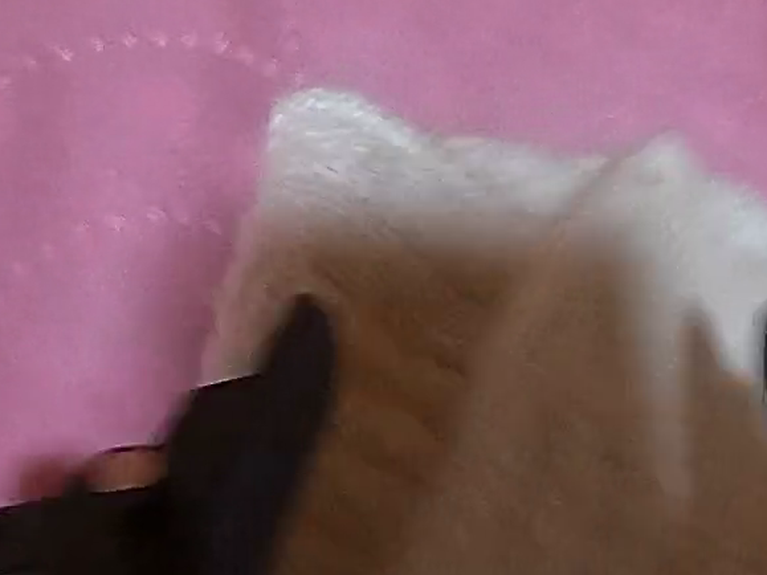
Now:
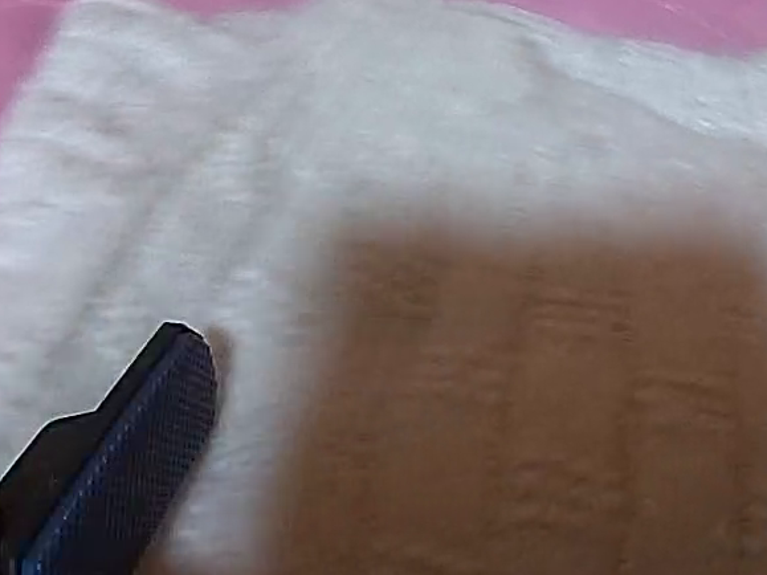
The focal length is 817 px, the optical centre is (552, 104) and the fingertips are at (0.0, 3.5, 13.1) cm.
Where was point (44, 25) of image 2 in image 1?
[249, 94]
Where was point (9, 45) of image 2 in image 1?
[193, 107]
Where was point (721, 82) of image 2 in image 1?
out of view
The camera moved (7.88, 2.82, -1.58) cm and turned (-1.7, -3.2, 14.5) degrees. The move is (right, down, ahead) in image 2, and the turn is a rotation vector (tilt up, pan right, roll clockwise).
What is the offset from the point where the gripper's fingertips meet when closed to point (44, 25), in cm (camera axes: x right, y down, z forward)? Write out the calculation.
In image 1: (249, 94)
Lens distortion: too large to triangulate
Estimated depth ≈ 18.9 cm
Right of the camera ≈ -13.7 cm
Down from the camera ≈ -2.1 cm
From the fingertips = (right, down, depth) - fingertips = (-13.7, -2.1, 18.9) - (0.0, 3.5, 13.1) = (-13.7, -5.6, 5.8) cm
Would closing now pinch that exact spot? no
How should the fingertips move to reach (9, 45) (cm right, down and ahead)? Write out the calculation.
In image 1: (193, 107)
Lens distortion: too large to triangulate
Estimated depth ≈ 18.0 cm
Right of the camera ≈ -14.3 cm
Down from the camera ≈ -1.5 cm
From the fingertips = (right, down, depth) - fingertips = (-14.3, -1.5, 18.0) - (0.0, 3.5, 13.1) = (-14.3, -5.0, 4.9) cm
Would closing now pinch that exact spot? no
